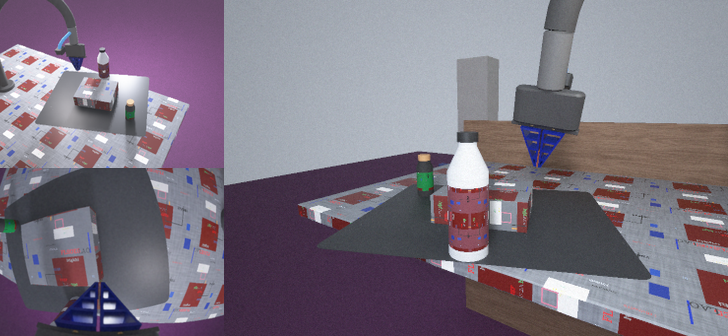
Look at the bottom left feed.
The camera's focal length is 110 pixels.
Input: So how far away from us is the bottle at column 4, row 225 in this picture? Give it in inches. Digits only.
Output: 7.7
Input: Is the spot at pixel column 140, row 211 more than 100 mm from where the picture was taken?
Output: Yes.
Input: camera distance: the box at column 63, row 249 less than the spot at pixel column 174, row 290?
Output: Yes.
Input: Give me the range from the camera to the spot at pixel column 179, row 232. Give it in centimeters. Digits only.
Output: 23.5
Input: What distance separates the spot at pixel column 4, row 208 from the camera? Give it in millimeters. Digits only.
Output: 253
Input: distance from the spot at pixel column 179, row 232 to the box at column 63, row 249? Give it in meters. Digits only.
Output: 0.264
